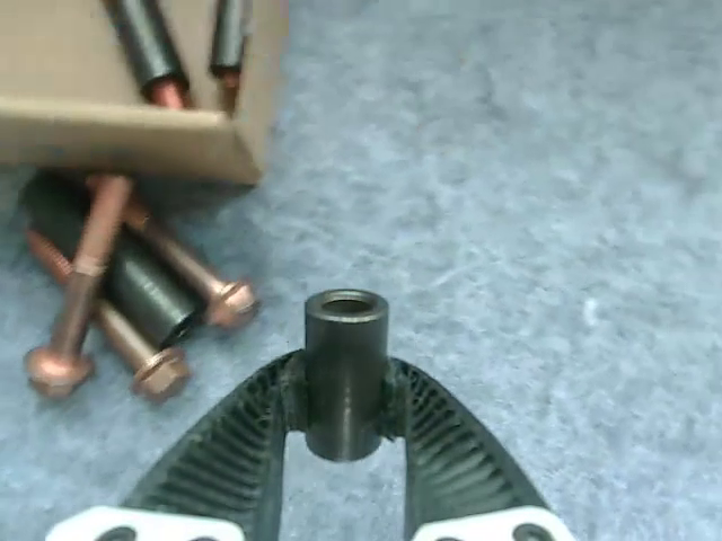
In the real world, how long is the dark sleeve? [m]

0.038 m.

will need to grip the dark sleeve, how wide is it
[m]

0.017 m.

